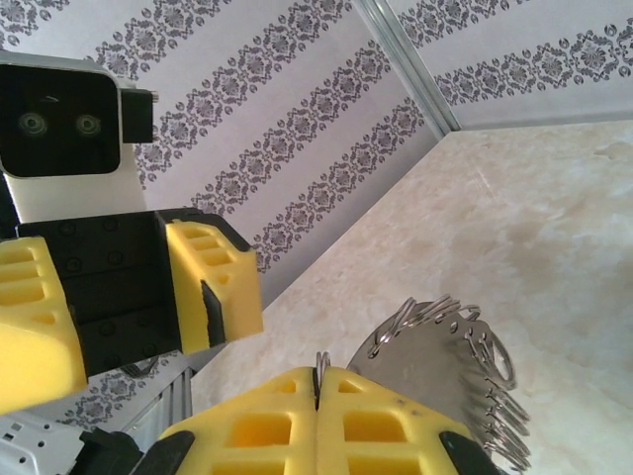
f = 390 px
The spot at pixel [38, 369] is 29.2 cm above the work surface.
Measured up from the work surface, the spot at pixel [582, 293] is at 0.0 cm.
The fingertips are 24.8 cm off the work surface.
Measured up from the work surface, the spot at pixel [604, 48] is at 7.9 cm.
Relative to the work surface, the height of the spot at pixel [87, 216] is 31.3 cm.
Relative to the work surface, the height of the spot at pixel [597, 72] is 4.9 cm.
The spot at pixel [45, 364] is 29.2 cm above the work surface.
